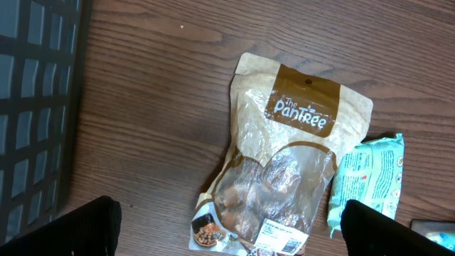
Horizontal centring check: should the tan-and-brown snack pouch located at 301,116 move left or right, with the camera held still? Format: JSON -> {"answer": "left"}
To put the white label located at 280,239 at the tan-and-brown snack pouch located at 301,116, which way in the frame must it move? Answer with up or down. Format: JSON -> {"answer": "up"}
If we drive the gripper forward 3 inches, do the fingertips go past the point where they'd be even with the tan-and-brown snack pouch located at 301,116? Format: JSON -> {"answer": false}
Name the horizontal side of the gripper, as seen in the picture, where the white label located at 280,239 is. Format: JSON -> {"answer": "right"}
